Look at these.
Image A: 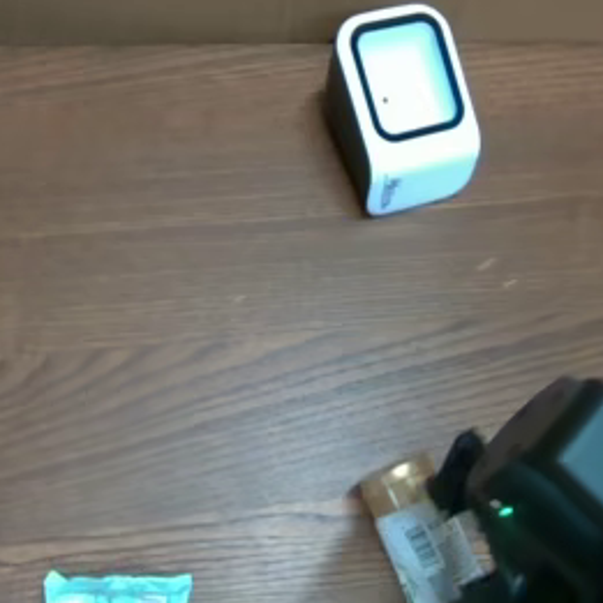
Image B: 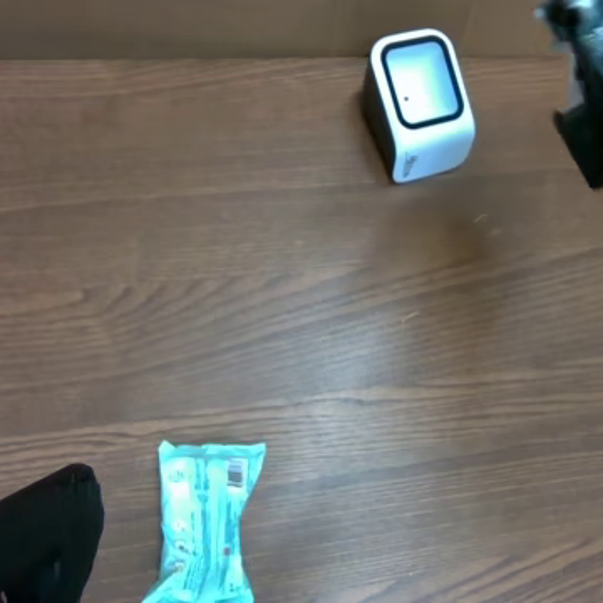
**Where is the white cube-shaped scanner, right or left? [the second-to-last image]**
Right.

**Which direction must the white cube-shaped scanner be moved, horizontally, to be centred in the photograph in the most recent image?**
Left.

